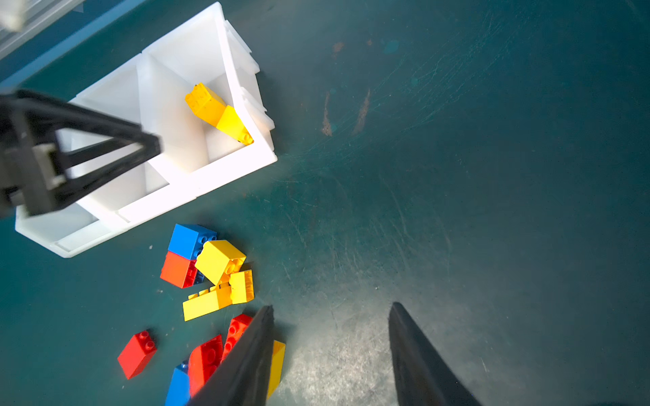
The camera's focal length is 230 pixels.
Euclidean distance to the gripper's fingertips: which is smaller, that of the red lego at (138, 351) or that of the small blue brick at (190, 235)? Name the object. the small blue brick
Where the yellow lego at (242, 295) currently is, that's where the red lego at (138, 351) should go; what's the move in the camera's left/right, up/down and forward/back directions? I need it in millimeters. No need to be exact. 142 mm to the right, then 79 mm up, then 26 mm back
